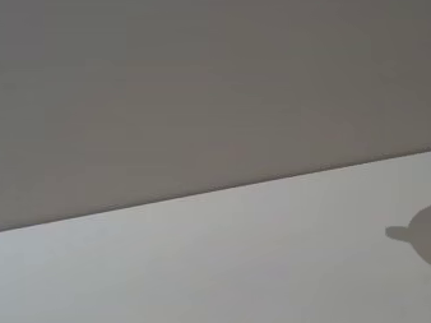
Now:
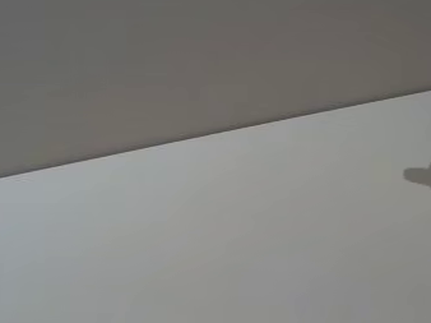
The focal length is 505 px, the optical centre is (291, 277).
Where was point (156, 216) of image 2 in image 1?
[156, 269]
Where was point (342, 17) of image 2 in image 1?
[328, 91]
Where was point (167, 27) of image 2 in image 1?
[171, 97]
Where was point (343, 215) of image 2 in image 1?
[333, 269]
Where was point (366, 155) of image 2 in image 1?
[351, 213]
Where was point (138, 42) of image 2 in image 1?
[143, 110]
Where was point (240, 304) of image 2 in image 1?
out of view
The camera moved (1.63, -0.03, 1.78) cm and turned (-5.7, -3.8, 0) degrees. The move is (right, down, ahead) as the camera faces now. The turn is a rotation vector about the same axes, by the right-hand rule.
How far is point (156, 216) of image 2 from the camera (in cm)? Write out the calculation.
In image 1: (156, 269)
Lens distortion: small
With the camera's turn undone = (156, 269) rotated by (5.7, 3.8, 0) degrees = (191, 219)
Shift in x = 191 - 156 = 35 px
Pixels from centre = 191 - 291 = -100 px
Depth = (focal length * move right - pixels from centre * move ahead) / shift = (505 * 1.63 - (-100) * 1.78) / 35 = (823.15 - (-178)) / 35 = 1001.15 / 35 = 28.6 cm
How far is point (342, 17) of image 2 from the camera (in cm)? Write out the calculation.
In image 1: (328, 91)
Lens distortion: small
With the camera's turn undone = (328, 91) rotated by (5.7, 3.8, 0) degrees = (364, 30)
Shift in x = 364 - 342 = 22 px
Pixels from centre = 364 - 291 = 73 px
Depth = (focal length * move right - pixels from centre * move ahead) / shift = (505 * 1.63 - 73 * 1.78) / 22 = (823.15 - 129.94) / 22 = 693.21 / 22 = 31.5 cm
